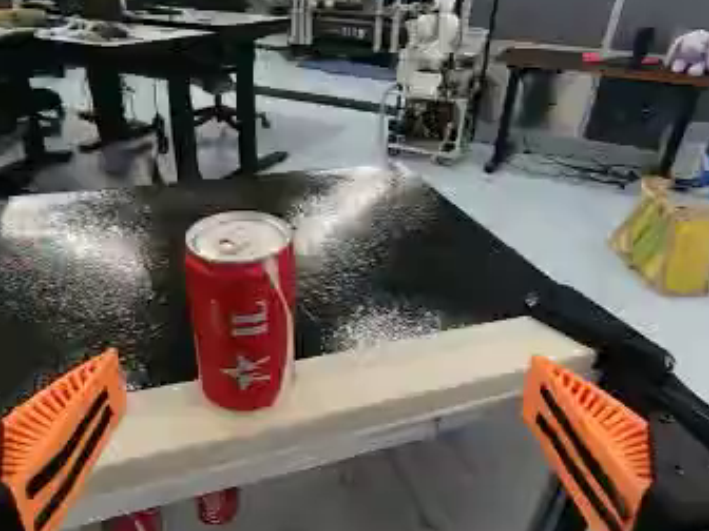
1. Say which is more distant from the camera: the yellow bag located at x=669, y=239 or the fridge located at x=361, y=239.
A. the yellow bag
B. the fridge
A.
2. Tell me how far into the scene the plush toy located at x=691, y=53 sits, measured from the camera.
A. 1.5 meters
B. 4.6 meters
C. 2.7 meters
C.
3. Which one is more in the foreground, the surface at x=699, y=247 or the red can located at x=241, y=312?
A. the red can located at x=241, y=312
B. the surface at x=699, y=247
A.
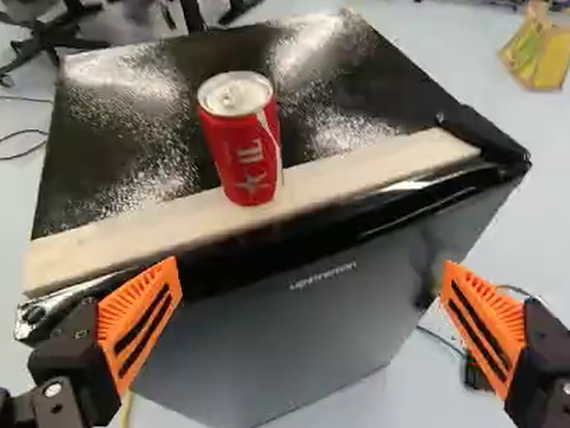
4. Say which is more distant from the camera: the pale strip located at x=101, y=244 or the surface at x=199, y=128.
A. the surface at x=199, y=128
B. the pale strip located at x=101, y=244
A.
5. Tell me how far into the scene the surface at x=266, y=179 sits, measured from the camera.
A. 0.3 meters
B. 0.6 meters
A.
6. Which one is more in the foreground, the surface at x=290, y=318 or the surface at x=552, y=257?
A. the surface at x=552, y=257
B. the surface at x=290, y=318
B.
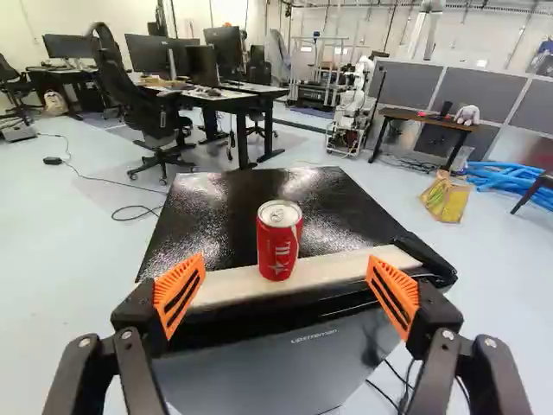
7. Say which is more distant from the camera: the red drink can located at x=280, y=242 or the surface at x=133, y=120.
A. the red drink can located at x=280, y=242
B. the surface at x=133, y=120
B.
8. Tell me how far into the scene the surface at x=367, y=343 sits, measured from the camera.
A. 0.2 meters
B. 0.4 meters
B.
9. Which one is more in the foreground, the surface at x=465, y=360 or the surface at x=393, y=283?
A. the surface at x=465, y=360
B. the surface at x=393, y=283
A.
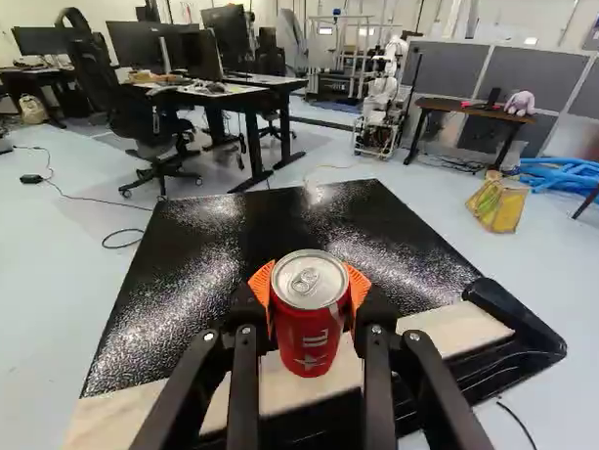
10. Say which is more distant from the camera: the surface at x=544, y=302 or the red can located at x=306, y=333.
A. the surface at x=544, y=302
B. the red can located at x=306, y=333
A.
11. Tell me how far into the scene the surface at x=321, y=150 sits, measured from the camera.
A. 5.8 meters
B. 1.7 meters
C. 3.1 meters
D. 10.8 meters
C.
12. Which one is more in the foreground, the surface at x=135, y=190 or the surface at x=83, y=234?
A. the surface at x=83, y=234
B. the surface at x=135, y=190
A.
